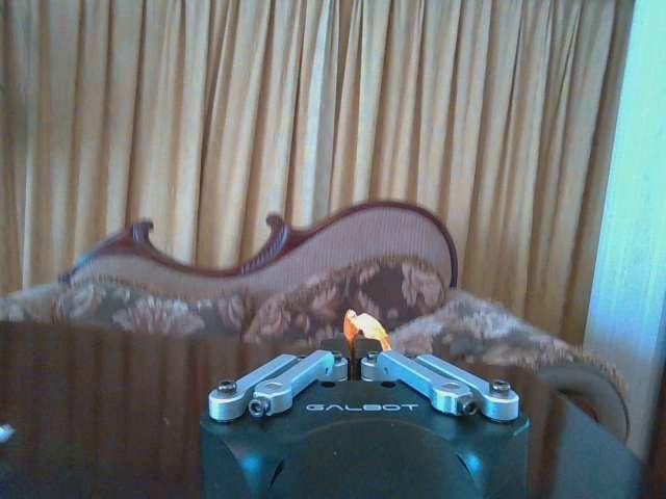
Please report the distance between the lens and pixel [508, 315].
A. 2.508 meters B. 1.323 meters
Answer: B. 1.323 meters
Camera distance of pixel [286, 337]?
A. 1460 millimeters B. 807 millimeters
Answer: A. 1460 millimeters
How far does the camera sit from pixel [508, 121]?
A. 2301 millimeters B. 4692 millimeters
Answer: A. 2301 millimeters
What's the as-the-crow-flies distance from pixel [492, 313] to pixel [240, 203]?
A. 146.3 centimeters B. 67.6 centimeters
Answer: A. 146.3 centimeters
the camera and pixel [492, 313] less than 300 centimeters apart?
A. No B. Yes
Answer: B. Yes
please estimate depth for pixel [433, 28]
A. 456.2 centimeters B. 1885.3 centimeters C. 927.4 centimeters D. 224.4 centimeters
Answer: D. 224.4 centimeters
